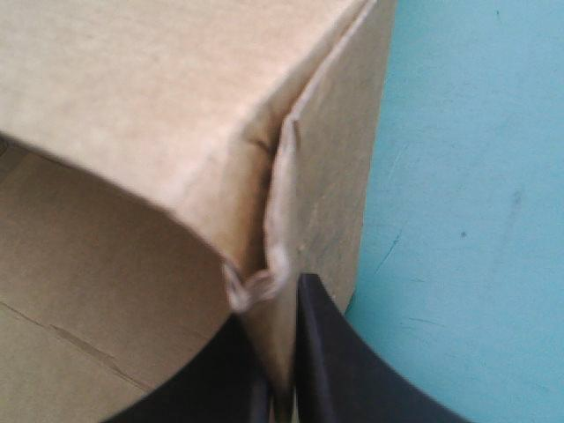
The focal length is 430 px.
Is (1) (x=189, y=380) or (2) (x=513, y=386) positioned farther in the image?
(2) (x=513, y=386)

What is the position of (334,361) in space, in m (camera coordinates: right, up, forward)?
(0.009, -0.030, 0.077)

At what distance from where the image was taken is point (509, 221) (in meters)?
0.245

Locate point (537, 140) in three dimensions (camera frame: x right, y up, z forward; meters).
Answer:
(0.152, 0.030, 0.261)

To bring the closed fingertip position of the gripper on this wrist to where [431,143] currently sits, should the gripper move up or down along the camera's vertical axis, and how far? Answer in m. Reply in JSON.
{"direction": "up", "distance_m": 0.062}

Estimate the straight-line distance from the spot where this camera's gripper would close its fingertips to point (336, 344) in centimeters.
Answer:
4.0

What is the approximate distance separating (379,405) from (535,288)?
0.204 metres

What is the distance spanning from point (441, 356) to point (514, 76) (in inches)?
7.16

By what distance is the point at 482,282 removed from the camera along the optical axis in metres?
0.236

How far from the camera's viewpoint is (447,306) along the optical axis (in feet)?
0.771

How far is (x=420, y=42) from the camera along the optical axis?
0.311 metres

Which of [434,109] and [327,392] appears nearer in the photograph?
[327,392]

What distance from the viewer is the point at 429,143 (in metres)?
0.276

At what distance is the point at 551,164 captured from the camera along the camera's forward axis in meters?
0.253

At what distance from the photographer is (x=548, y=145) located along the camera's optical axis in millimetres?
258

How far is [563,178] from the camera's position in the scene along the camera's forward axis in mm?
248

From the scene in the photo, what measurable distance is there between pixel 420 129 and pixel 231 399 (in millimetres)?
248

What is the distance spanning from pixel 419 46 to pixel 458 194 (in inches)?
4.61

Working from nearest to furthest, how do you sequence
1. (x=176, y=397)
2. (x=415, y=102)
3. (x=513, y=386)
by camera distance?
1. (x=176, y=397)
2. (x=513, y=386)
3. (x=415, y=102)

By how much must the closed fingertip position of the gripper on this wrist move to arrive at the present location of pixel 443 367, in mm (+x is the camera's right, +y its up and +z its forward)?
(81, -58, 101)

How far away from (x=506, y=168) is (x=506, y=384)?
118 millimetres

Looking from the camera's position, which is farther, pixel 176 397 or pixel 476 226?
pixel 476 226

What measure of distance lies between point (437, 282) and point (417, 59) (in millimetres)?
157

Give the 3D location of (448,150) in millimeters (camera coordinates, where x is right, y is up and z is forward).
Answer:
(104, 25, 272)

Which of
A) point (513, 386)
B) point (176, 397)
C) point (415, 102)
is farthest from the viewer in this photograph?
point (415, 102)

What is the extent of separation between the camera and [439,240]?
9.85 inches

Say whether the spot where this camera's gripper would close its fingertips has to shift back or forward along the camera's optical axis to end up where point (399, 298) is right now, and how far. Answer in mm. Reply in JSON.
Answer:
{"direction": "forward", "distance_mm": 120}
